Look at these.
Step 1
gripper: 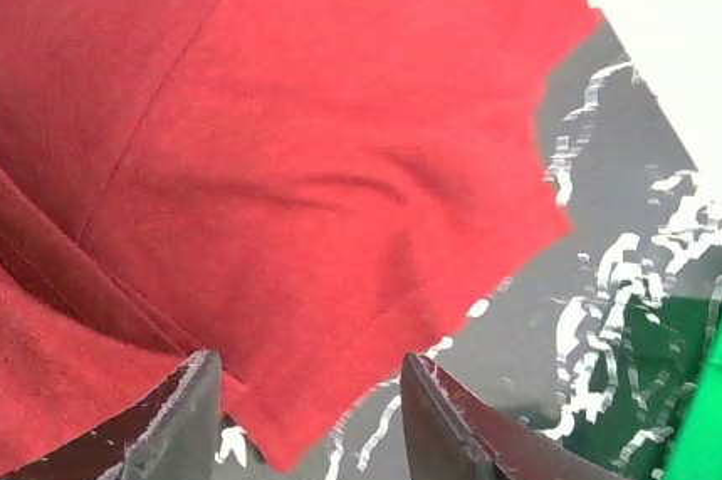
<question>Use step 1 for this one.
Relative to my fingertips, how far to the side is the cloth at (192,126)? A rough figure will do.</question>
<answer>left by 4 cm</answer>
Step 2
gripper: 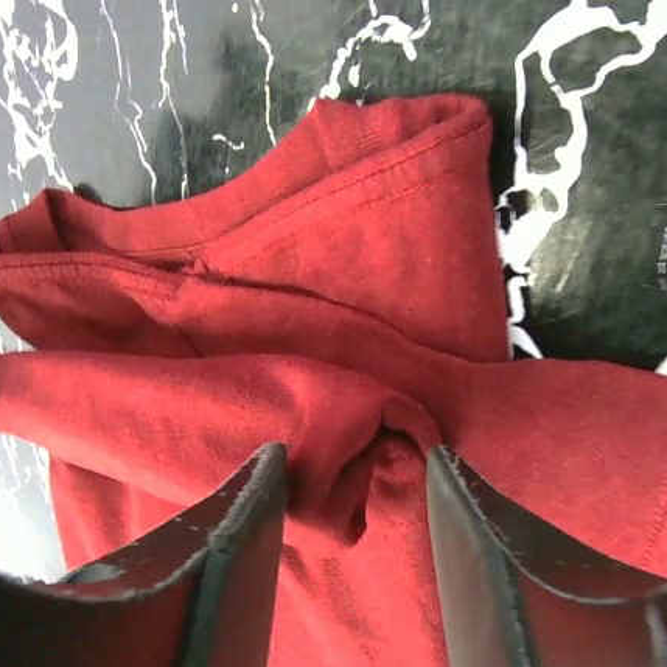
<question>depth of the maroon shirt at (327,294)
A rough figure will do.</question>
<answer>18 cm</answer>
